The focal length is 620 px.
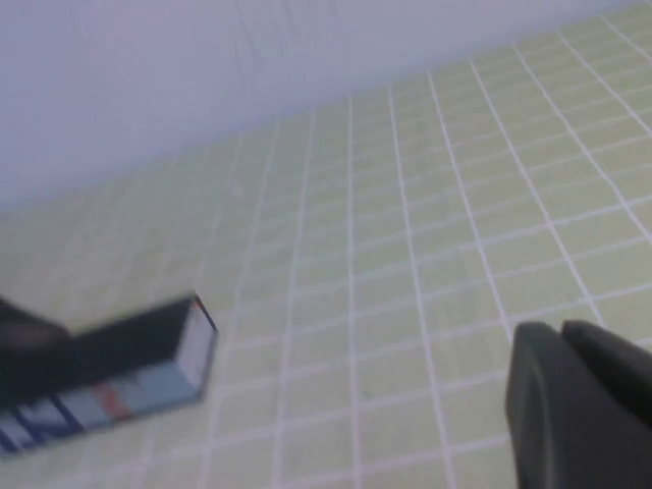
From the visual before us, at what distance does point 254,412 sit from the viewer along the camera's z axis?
40.2 centimetres

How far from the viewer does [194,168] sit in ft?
2.615

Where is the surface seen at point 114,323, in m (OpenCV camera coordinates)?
(-0.158, 0.050, 0.470)

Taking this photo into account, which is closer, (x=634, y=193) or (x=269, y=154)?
(x=634, y=193)

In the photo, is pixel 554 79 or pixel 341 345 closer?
pixel 341 345

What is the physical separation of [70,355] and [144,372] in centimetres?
7.7

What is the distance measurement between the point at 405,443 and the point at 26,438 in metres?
0.285

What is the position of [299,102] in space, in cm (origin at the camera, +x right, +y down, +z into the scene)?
(-3.2, -20.2, 80.4)

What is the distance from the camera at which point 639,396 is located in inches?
3.50

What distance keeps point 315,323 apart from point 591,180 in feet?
0.761

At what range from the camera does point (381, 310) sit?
434 mm

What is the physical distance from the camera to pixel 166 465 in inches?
15.57

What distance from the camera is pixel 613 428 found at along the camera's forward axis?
0.074 m

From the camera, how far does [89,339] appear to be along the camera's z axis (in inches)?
18.35

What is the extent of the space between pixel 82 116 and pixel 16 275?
24.4 centimetres

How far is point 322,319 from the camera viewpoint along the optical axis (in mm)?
451

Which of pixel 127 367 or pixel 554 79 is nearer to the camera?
pixel 127 367
